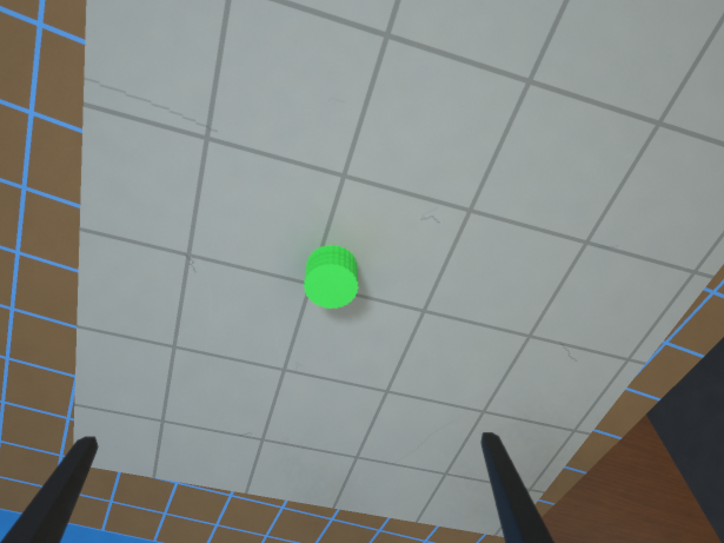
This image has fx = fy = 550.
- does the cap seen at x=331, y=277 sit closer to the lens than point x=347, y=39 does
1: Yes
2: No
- 2
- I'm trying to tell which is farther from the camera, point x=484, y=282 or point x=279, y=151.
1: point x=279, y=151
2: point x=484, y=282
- 2
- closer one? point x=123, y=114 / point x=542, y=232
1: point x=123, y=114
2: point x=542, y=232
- 1
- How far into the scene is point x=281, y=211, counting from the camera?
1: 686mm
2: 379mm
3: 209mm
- 3
